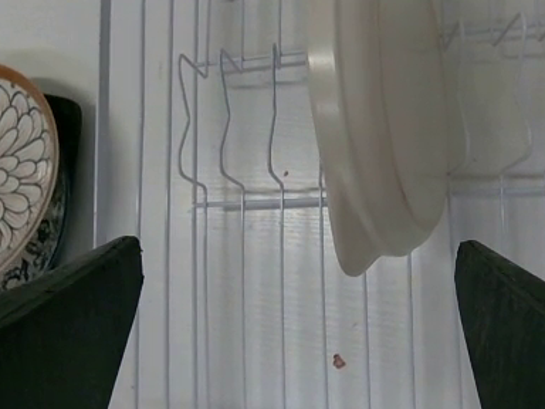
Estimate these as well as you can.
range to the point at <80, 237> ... 0.49 m
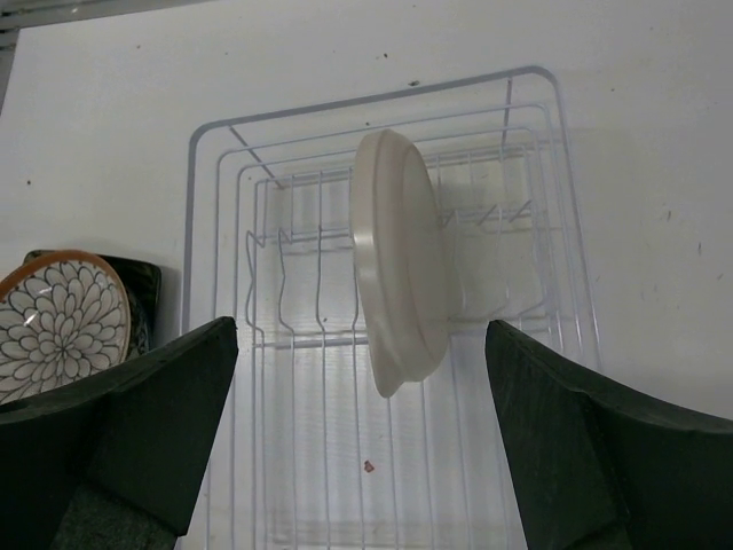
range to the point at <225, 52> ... 0.55 m
